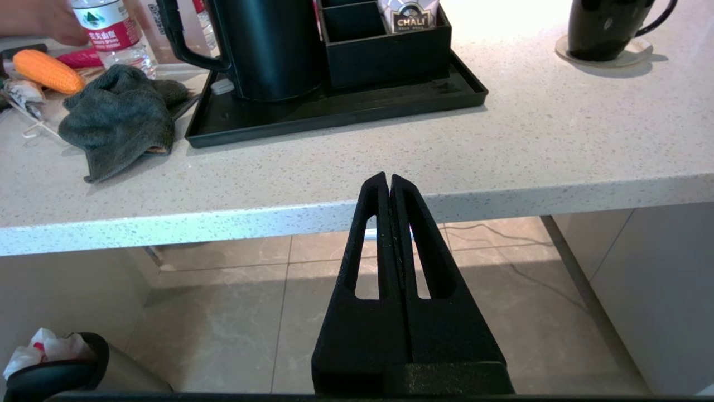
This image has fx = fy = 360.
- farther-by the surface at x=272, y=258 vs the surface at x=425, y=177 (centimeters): 105
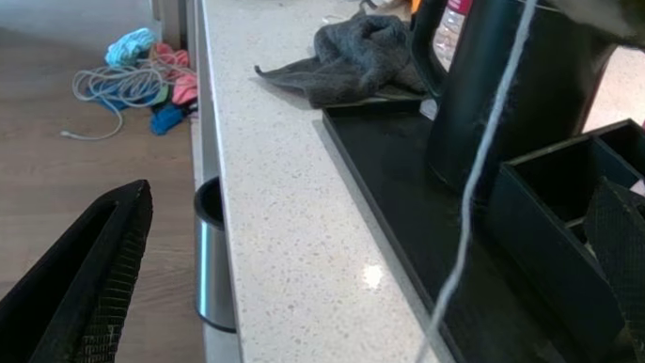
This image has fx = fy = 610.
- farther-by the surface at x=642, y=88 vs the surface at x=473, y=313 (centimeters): 33
